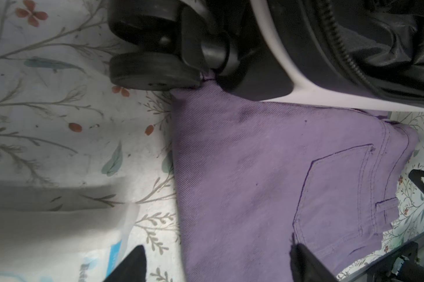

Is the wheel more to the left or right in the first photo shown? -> Left.
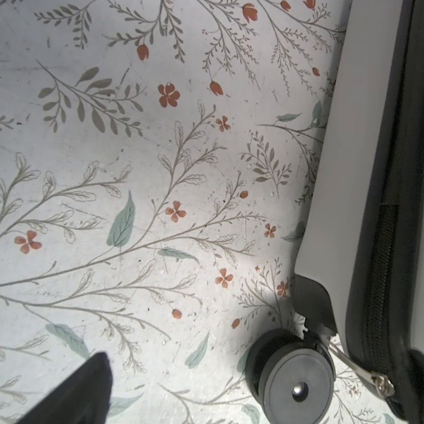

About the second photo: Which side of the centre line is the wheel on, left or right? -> Right.
